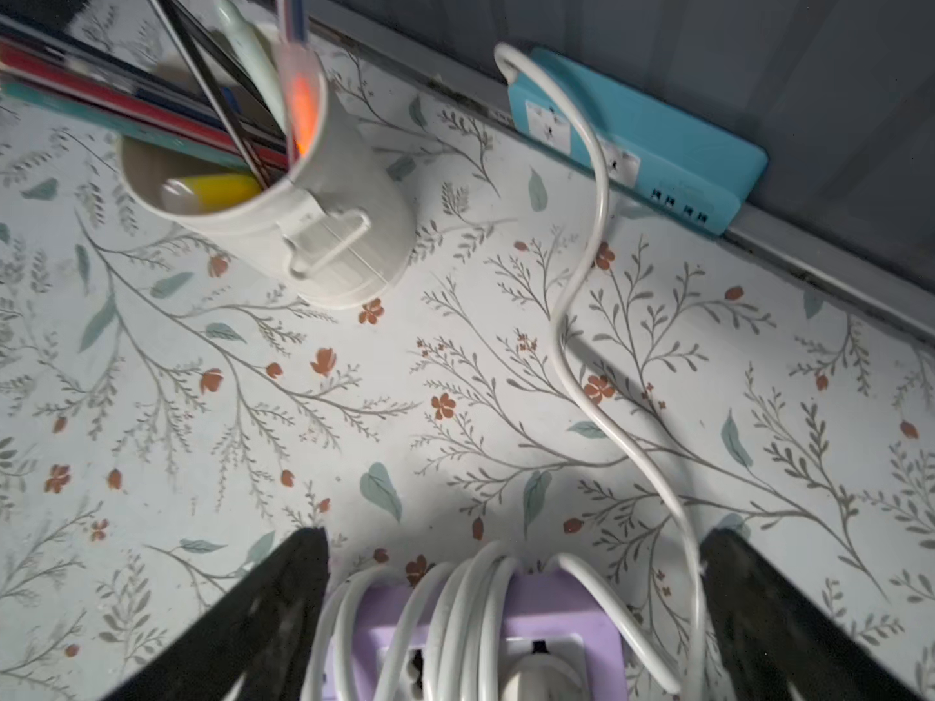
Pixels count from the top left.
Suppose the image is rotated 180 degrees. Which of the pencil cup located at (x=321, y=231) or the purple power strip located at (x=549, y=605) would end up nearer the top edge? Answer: the purple power strip
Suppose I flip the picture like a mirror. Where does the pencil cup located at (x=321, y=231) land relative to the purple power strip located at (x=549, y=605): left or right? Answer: right
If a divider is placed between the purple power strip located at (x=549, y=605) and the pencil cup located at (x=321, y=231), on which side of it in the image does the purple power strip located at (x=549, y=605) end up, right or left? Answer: right
